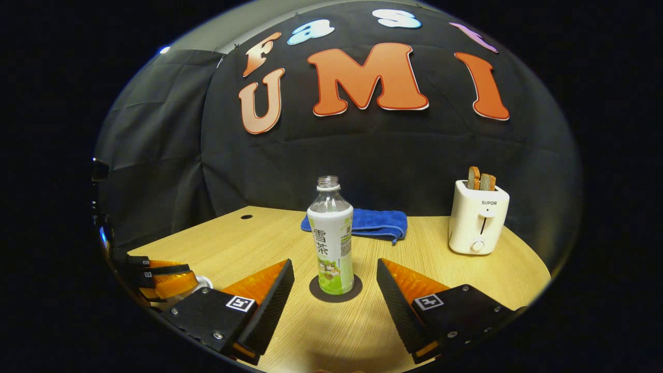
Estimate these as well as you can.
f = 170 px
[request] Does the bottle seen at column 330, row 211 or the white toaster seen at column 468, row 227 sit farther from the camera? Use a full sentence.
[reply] Measured from the camera, the farther of the bottle seen at column 330, row 211 and the white toaster seen at column 468, row 227 is the white toaster.
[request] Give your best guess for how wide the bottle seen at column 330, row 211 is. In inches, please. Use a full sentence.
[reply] Width-wise, the bottle seen at column 330, row 211 comes in at 1.8 inches.
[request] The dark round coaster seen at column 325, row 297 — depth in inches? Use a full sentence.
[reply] In this image, the depth of the dark round coaster seen at column 325, row 297 is roughly 8.6 inches.
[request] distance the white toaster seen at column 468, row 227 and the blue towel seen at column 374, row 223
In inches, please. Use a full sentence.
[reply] Taking depth into account, the white toaster seen at column 468, row 227 and the blue towel seen at column 374, row 223 are 9.3 inches apart.
